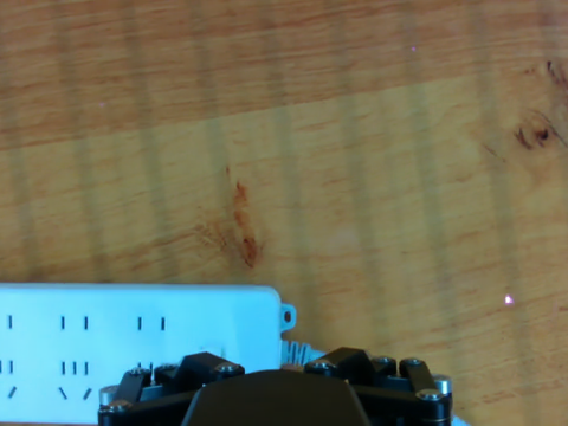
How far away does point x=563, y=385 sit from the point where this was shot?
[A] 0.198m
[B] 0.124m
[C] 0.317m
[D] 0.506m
C
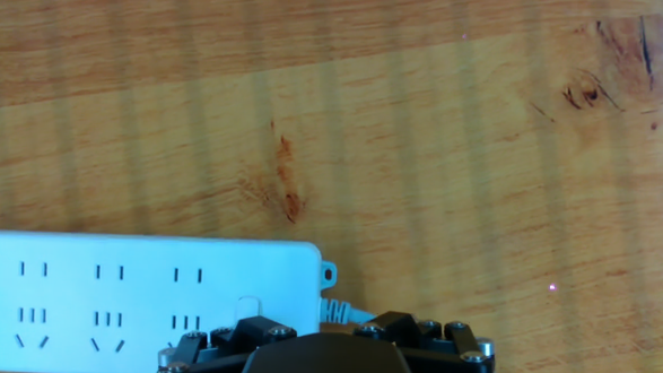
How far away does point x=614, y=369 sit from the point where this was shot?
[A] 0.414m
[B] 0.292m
B
